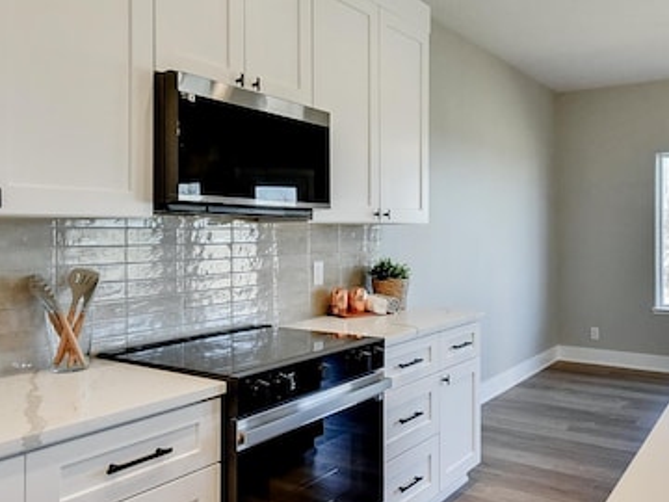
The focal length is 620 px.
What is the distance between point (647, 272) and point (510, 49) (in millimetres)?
2498

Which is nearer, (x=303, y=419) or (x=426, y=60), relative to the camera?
(x=303, y=419)

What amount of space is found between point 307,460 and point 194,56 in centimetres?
135

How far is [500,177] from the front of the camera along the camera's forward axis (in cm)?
494

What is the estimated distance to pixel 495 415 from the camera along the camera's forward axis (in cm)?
435

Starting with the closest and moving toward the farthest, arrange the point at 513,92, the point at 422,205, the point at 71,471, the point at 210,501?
the point at 71,471, the point at 210,501, the point at 422,205, the point at 513,92

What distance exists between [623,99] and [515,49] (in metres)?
1.65

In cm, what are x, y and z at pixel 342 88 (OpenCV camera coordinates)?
(4, -71, 268)

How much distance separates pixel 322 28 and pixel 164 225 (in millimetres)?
1021

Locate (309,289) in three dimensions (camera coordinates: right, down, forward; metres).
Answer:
(-0.11, 0.18, 3.01)

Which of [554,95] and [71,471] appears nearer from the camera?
[71,471]

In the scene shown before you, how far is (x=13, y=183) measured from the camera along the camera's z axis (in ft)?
5.43

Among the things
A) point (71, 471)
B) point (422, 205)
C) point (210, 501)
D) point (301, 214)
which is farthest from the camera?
point (422, 205)

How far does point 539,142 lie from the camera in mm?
5623

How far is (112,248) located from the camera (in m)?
2.19

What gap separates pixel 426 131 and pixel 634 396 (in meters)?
2.94

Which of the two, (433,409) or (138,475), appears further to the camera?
(433,409)

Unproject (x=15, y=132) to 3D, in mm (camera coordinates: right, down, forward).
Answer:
(-795, -300, 1655)

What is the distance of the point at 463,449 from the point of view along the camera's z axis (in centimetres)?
311

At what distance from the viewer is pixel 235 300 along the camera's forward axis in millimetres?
2631

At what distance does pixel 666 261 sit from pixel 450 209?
257cm

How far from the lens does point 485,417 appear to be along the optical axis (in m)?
4.30

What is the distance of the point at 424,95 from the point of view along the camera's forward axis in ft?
10.6
